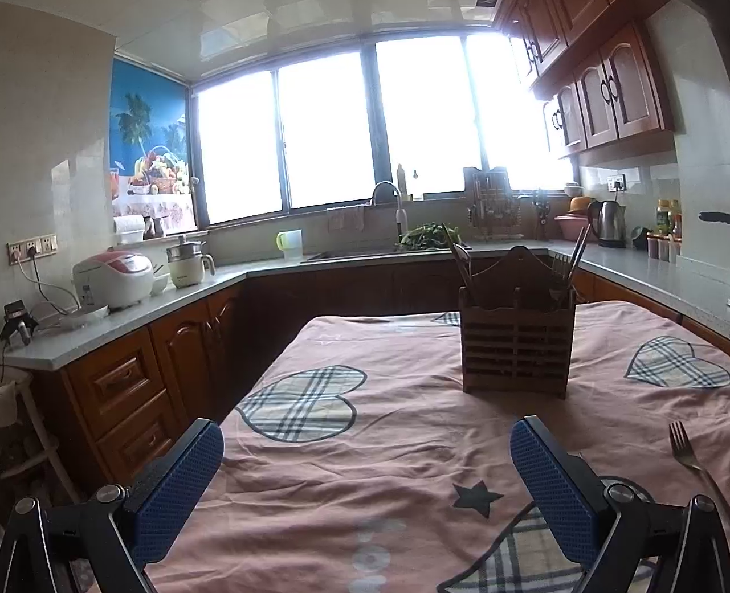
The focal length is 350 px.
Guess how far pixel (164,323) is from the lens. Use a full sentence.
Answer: Along the camera's viewing axis, pixel (164,323) is 1.062 meters out.
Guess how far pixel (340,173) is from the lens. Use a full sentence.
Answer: Along the camera's viewing axis, pixel (340,173) is 2.238 meters out.
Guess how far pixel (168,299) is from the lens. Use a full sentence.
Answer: Along the camera's viewing axis, pixel (168,299) is 1.182 meters out.
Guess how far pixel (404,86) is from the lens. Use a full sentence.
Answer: Along the camera's viewing axis, pixel (404,86) is 2.044 meters out.
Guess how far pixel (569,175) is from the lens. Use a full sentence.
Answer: Along the camera's viewing axis, pixel (569,175) is 1.956 meters out.
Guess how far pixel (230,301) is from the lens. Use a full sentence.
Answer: Along the camera's viewing axis, pixel (230,301) is 1.516 meters out.
